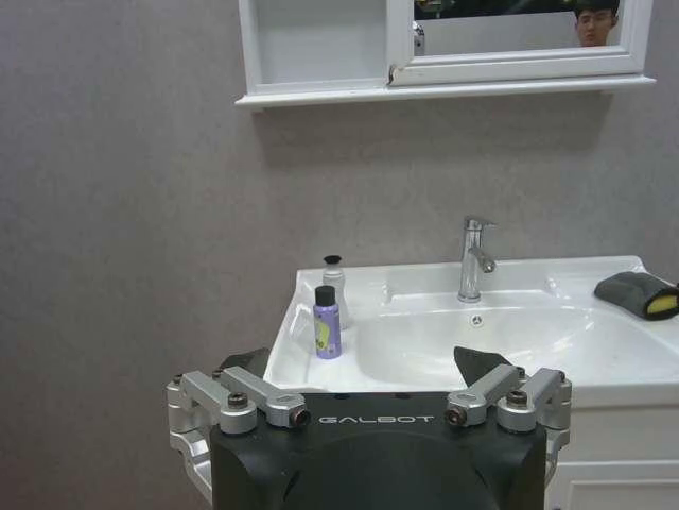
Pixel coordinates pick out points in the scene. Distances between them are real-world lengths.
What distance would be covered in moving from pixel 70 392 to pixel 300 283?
71.0 cm

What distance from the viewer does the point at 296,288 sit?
36.70 inches

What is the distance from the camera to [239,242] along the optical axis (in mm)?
979

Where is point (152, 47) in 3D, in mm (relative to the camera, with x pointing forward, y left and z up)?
(862, 398, 447)

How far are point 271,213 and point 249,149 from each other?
5.85 inches

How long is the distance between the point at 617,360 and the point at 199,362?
934 mm

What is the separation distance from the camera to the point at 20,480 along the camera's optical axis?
1.178 meters

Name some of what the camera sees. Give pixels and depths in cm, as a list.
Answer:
- dark towel (640, 293): 78.5 cm
- black cap (326, 295): 68.1 cm

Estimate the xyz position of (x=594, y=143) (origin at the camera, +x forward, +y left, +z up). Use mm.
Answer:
(913, -562, 258)

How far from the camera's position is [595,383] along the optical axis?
552mm

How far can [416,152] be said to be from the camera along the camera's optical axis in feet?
3.013

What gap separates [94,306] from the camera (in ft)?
3.358

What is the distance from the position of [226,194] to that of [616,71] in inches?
32.66

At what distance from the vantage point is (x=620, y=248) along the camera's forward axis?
3.226 ft

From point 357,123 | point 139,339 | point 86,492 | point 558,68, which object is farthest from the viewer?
point 86,492

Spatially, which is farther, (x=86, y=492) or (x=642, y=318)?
(x=86, y=492)

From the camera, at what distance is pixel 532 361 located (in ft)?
2.849

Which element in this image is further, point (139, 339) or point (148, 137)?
point (139, 339)
